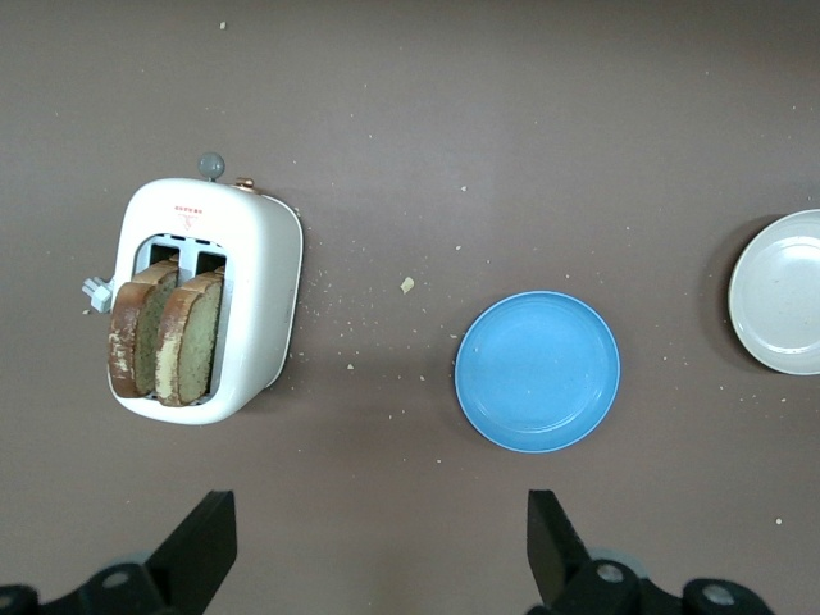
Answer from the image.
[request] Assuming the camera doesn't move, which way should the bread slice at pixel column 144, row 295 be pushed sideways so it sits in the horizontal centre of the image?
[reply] right
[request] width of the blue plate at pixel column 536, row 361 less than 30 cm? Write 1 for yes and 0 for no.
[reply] 1
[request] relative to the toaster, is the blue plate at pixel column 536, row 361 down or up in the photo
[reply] down
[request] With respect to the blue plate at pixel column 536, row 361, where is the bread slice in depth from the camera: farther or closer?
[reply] closer
